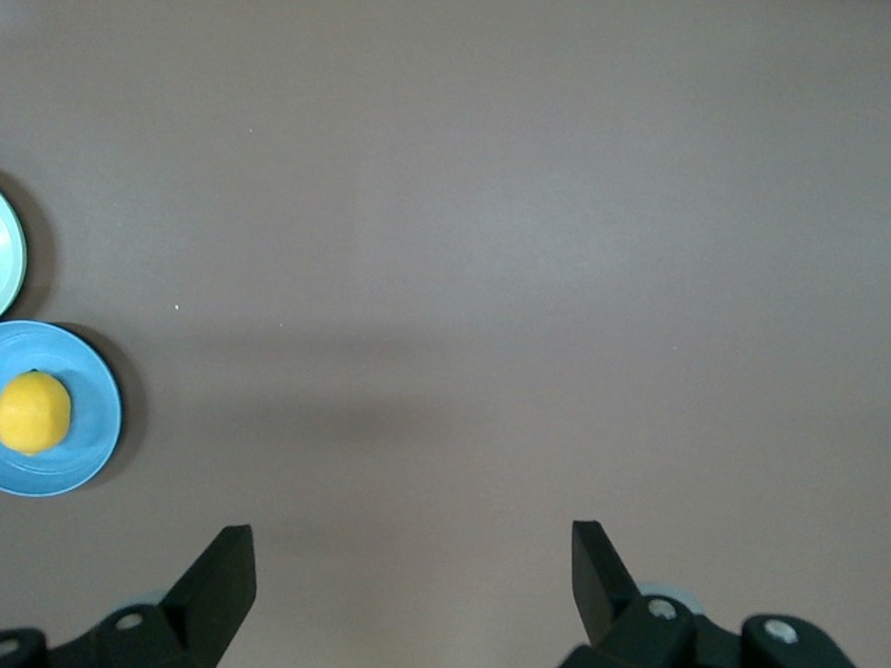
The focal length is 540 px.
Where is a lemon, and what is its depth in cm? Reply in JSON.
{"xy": [34, 414], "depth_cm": 55.7}
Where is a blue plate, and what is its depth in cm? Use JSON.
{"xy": [84, 446], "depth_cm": 60.6}
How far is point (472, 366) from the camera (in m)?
0.61
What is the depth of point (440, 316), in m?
0.60
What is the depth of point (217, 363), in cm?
60.9
